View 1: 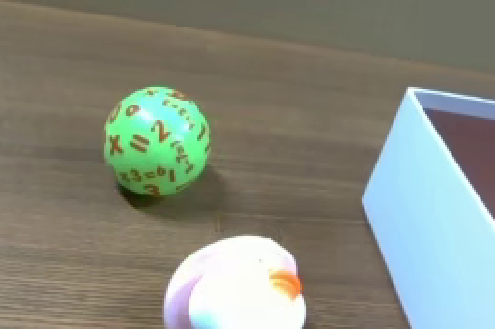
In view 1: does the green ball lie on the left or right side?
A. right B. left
B. left
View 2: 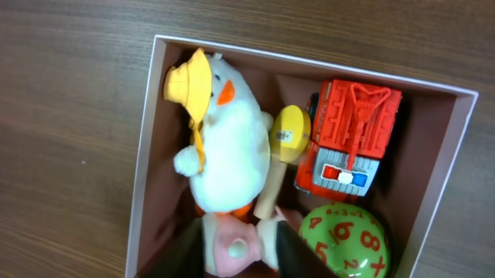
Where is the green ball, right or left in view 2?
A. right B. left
A. right
